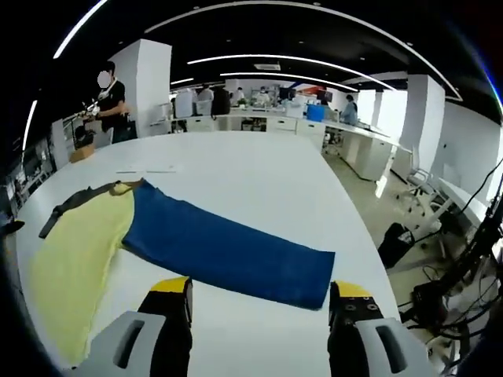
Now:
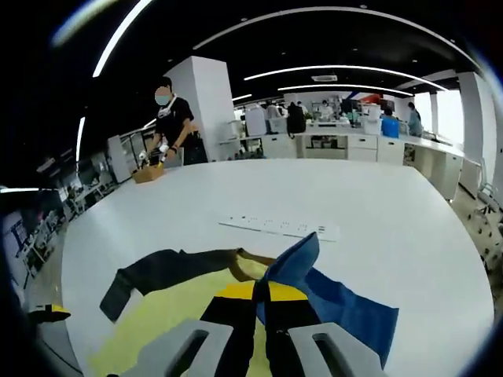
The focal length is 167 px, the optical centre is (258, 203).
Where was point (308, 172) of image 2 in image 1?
[197, 139]
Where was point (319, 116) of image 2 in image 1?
[255, 102]
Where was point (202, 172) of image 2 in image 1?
[123, 146]
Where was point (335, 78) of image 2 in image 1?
[278, 68]
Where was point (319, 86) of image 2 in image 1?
[261, 74]
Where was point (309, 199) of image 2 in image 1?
[180, 153]
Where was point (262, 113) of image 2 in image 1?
[191, 96]
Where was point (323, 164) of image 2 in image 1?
[214, 134]
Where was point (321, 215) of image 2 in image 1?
[180, 161]
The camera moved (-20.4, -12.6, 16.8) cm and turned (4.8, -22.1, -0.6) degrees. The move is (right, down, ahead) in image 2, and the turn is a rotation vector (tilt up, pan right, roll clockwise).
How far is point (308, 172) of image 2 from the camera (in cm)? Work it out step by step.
In image 1: (197, 139)
Lens distortion: too large to triangulate
Depth ≈ 67.0 cm
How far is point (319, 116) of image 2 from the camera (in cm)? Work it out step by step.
In image 1: (255, 102)
Lens distortion: too large to triangulate
Depth ≈ 462.5 cm
